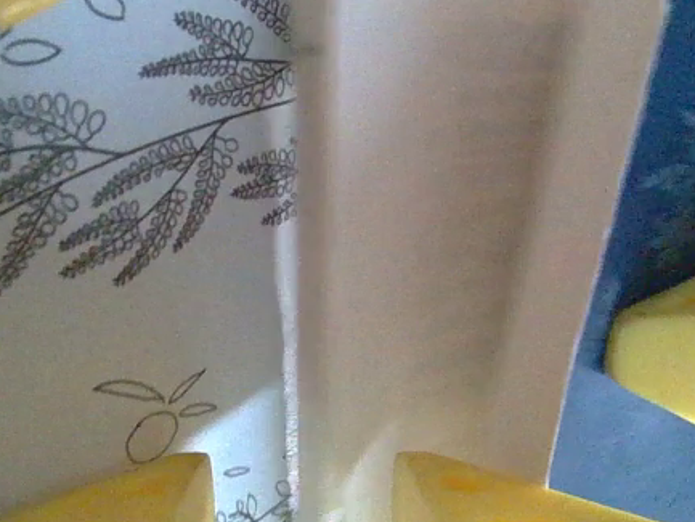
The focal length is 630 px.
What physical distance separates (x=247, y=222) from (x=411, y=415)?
0.06m

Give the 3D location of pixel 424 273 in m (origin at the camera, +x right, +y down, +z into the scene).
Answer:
(0.015, 0.002, 0.122)

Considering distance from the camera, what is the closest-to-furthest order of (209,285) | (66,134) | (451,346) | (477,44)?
(66,134), (209,285), (477,44), (451,346)

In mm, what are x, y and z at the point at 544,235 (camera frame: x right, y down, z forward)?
(40, -5, 131)

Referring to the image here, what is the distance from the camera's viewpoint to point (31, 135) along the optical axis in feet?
0.21

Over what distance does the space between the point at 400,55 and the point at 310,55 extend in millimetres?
18

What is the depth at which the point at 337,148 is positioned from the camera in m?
0.10

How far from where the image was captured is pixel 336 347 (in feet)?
0.38

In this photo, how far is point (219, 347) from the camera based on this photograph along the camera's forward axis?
0.09m

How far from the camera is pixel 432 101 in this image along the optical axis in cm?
11.0

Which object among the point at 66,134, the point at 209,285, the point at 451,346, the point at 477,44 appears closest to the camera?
the point at 66,134

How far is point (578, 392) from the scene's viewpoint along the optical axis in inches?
5.31

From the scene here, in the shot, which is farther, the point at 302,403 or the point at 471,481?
the point at 302,403

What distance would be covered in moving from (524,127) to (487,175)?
1.2 centimetres

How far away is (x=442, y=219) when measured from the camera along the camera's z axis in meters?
0.12

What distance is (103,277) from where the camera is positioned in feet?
0.25

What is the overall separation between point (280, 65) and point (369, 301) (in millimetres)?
47

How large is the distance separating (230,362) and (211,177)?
3.0 centimetres

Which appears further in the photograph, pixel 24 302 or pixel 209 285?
pixel 209 285

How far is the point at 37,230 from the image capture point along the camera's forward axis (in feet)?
0.22

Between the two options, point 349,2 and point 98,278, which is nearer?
point 98,278

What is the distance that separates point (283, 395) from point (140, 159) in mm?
51

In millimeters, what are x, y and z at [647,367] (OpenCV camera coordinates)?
(58, 20, 126)
